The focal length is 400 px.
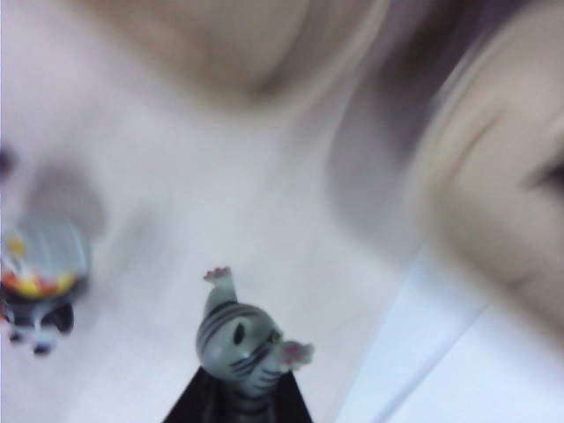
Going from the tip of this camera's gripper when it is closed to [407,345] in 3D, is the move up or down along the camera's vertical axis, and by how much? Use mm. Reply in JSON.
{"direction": "down", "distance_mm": 32}

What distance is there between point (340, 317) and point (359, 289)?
0.056 ft

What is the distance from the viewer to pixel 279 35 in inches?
7.57

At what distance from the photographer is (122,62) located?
19.6 cm

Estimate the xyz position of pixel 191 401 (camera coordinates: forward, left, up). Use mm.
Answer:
(75, 18, -35)

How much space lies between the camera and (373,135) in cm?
19.8

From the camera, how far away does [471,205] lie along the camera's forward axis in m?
0.20

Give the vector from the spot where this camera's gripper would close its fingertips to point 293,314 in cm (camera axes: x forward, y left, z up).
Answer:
(10.8, -1.2, -1.6)

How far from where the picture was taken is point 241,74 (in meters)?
0.20

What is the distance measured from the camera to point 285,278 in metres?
0.20

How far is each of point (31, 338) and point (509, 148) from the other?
0.798ft

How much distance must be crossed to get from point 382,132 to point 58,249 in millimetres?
159

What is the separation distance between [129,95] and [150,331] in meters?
0.12

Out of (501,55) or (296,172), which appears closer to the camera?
(501,55)

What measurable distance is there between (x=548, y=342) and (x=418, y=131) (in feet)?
0.41

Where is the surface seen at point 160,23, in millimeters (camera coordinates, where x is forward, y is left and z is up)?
(194, 61, 90)

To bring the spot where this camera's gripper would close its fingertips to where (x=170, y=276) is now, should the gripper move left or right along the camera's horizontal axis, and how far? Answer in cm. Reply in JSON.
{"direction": "left", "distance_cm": 5.0}

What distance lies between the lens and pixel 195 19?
0.19m

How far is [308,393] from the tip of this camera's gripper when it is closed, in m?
0.12

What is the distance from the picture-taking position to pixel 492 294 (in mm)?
201

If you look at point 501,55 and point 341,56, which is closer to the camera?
point 501,55

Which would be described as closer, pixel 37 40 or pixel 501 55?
pixel 501 55

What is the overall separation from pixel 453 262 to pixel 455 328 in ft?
0.11

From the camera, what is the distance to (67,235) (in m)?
0.18

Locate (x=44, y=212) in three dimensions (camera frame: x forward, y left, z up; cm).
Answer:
(20.1, 12.1, -0.1)
